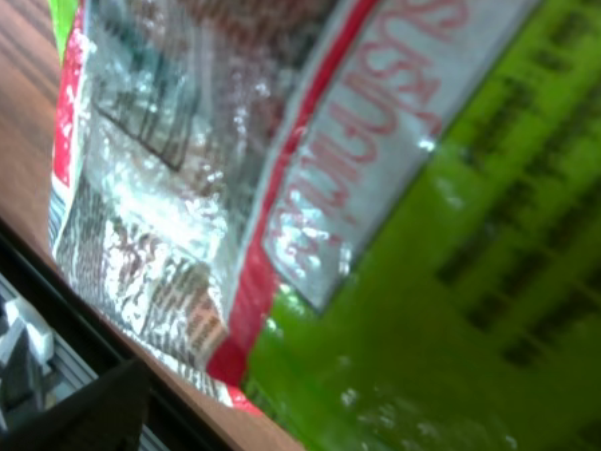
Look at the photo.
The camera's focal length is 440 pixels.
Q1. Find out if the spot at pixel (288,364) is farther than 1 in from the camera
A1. Yes.

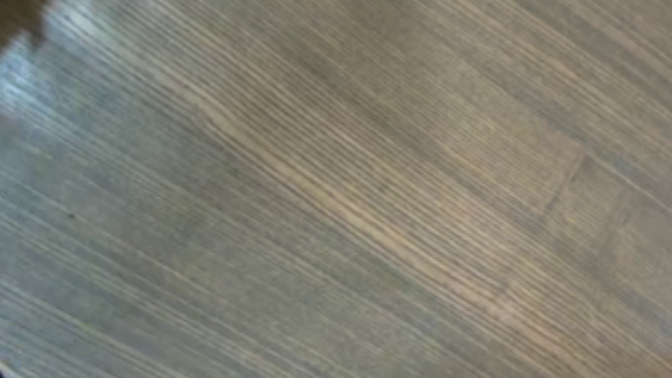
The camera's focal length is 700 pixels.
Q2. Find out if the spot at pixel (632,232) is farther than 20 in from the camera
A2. No.

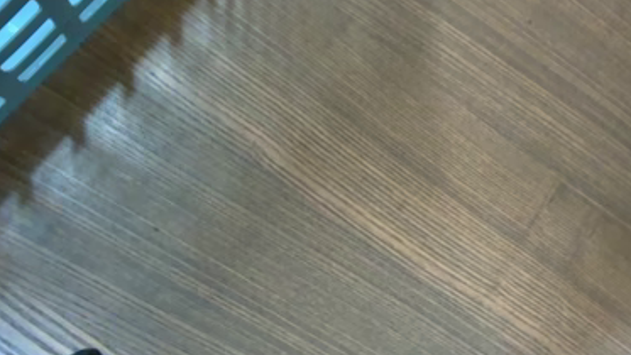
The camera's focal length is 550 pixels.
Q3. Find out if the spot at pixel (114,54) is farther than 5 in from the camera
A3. Yes.

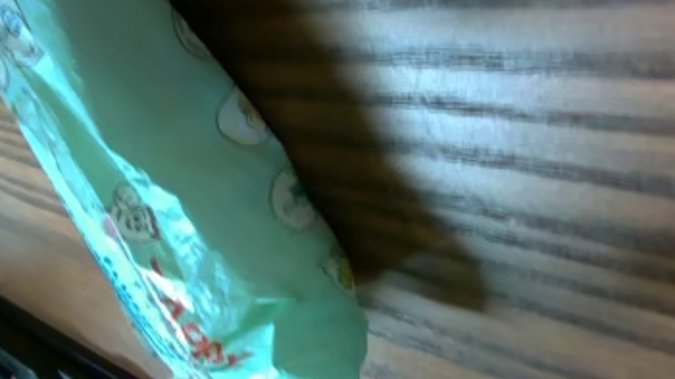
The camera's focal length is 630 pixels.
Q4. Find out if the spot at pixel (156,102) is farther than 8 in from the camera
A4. No.

